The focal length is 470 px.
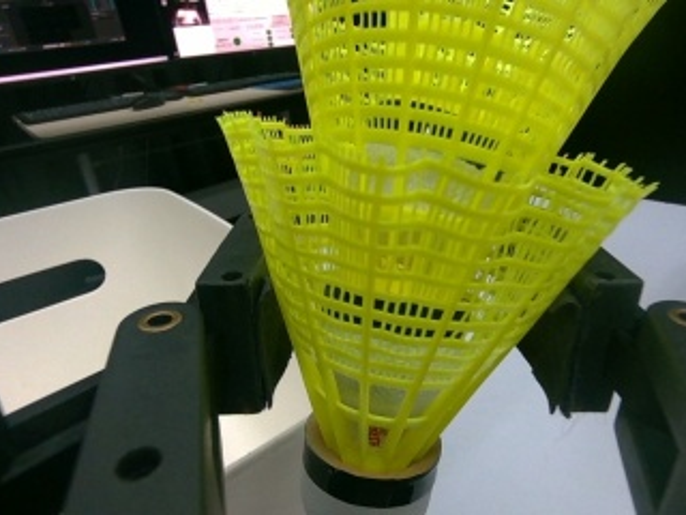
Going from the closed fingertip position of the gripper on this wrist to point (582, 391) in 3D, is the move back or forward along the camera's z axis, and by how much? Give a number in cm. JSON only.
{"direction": "back", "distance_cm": 2.8}

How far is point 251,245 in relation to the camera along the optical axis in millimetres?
94

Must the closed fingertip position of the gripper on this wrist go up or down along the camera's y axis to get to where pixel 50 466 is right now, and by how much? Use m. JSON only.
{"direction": "down", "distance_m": 0.023}

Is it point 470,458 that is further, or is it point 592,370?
point 470,458

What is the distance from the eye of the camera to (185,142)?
5.874 feet

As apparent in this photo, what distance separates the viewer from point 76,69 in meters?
1.442

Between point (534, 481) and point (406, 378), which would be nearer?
point (406, 378)

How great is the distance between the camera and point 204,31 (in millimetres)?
1590

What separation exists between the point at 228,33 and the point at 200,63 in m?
0.144

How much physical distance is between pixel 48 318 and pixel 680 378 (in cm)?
33.7

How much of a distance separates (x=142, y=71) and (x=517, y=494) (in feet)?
5.570

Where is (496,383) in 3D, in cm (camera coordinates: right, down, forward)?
(10.6, 8.7, 31.6)

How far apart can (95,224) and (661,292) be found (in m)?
0.448

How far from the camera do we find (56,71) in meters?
1.415

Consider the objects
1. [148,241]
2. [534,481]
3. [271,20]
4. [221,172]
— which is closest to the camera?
[534,481]

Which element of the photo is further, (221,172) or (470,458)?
(221,172)

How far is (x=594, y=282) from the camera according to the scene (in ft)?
0.254

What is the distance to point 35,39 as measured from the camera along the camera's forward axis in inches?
53.48

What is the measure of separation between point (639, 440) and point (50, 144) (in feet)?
3.720

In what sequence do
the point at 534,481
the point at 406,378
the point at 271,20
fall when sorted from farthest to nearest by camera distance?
the point at 271,20 → the point at 534,481 → the point at 406,378

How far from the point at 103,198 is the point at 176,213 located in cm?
5.3

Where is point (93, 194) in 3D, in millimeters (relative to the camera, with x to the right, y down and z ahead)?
(-789, -201, 1501)

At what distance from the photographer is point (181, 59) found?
1.609 metres

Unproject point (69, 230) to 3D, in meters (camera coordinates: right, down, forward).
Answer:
(-0.170, -0.017, 0.296)

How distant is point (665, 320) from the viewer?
0.071 meters

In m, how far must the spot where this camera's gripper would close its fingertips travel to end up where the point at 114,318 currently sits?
0.274

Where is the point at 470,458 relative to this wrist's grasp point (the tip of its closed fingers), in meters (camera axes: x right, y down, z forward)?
(0.058, 0.109, 0.152)
